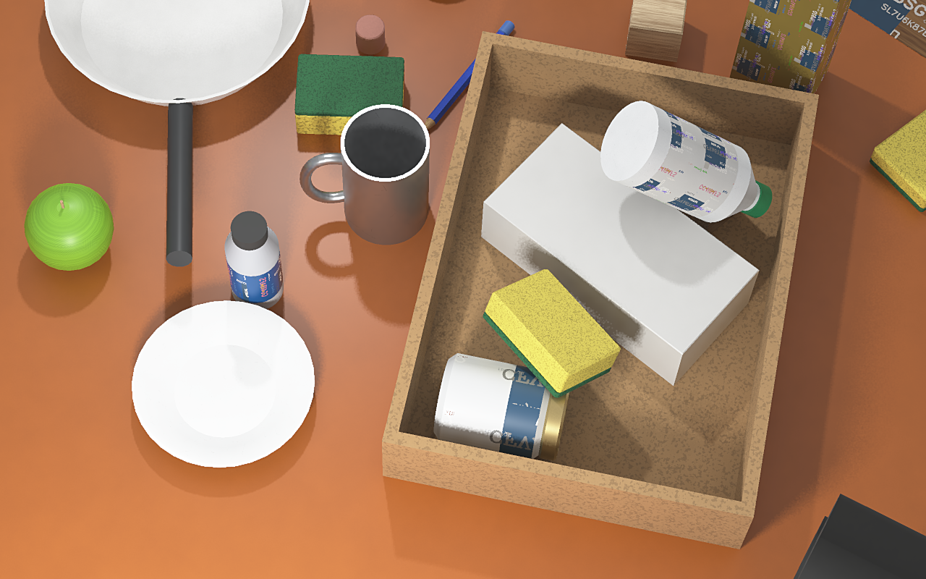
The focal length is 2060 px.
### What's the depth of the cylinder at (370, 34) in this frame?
1.87 metres

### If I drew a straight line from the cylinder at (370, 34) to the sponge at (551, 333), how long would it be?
0.37 metres

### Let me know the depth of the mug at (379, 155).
1.80 metres

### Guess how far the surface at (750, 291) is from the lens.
1.75 metres

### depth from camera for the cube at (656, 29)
1.85 metres

